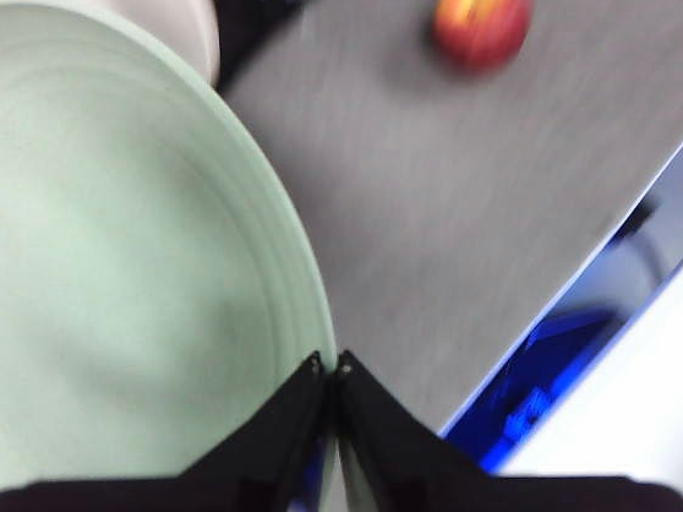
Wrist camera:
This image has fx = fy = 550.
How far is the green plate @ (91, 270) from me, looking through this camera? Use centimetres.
17.5 centimetres from the camera.
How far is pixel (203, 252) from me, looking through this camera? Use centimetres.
15.9 centimetres from the camera.
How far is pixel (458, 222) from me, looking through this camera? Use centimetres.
43.1 centimetres from the camera.
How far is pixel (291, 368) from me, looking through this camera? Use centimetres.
14.8 centimetres from the camera.
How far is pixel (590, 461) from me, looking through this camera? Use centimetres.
38.4 centimetres from the camera.
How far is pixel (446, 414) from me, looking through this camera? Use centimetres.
39.7 centimetres from the camera.
